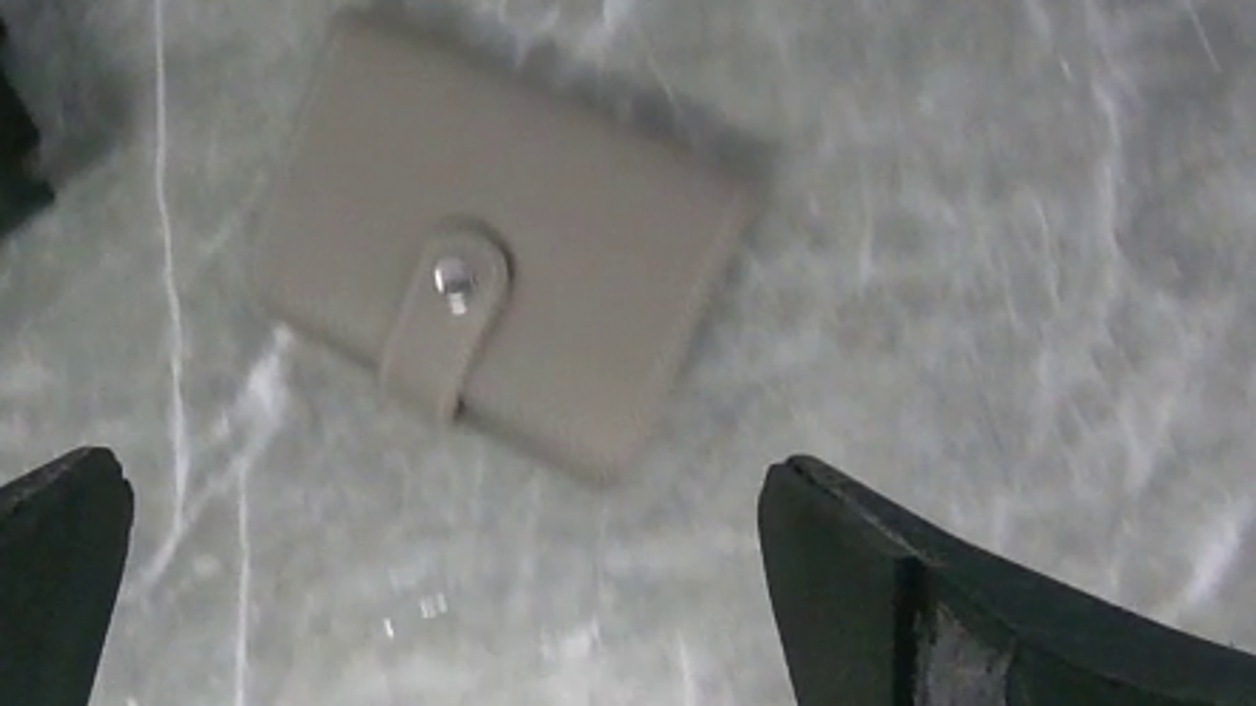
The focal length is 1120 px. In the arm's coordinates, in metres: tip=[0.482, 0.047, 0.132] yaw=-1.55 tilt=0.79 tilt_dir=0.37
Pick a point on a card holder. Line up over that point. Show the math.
Card holder: at (505, 251)
Spot straight below the gripper: (627, 348)
Offset right in the picture: about -0.028 m
Offset up in the picture: about 0.020 m
Picture right, in the arm's axes = (cos(yaw), sin(yaw)) = (cos(-1.55), sin(-1.55)) = (0.021, -1.000)
Picture up, in the arm's axes = (-sin(yaw), cos(yaw)) = (1.000, 0.021)
Move = offset right * picture right + offset up * picture up = -0.028 * (0.021, -1.000) + 0.020 * (1.000, 0.021) = (0.019, 0.028) m
Target = tip + move = (0.482, 0.047) + (0.019, 0.028) = (0.501, 0.075) m
Length of the move = sqrt(0.019^2 + 0.028^2) = 0.034 m
Lined up before the move (within 0.02 m)? 0.034 >= 0.02, so no
